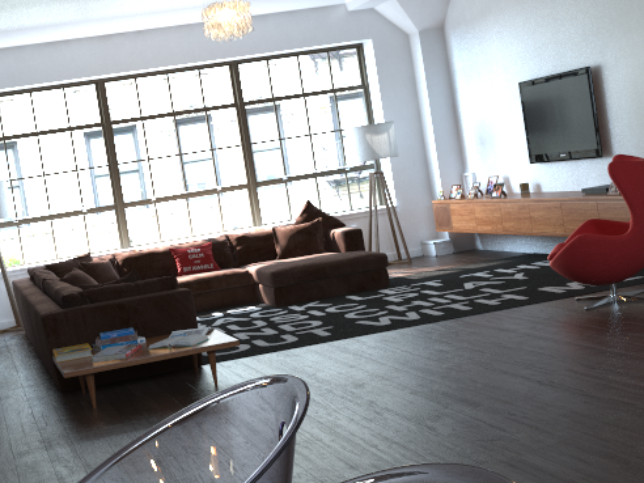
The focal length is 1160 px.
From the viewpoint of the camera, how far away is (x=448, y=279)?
1098 centimetres

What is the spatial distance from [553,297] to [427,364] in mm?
2225

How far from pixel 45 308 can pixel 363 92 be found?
6580mm

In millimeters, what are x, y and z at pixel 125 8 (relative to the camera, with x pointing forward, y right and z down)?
(10863, -1865, -2213)

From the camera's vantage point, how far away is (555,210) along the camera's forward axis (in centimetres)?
1073

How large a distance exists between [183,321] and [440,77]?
6.34 metres

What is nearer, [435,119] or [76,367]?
[76,367]

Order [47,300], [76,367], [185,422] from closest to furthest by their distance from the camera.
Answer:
[185,422]
[76,367]
[47,300]

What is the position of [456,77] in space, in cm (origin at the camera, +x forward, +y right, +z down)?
(1327, 149, -184)

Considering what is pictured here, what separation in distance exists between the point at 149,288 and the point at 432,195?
20.2 feet

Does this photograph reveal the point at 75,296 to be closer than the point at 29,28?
Yes

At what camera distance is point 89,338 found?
776cm

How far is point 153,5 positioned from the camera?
1101 centimetres

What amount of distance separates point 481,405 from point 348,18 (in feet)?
27.1

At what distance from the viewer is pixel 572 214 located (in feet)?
34.3

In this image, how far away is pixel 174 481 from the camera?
1.80 metres

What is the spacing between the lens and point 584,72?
1062cm

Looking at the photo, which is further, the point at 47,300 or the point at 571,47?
the point at 571,47

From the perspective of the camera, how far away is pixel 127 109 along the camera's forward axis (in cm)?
1296

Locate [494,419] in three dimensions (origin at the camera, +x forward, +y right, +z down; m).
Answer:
(5.48, 0.78, 0.82)

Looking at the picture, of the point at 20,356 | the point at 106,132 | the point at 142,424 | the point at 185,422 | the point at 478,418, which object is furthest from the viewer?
the point at 106,132

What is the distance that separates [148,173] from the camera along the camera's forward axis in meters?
13.0

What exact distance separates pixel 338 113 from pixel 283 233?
234cm
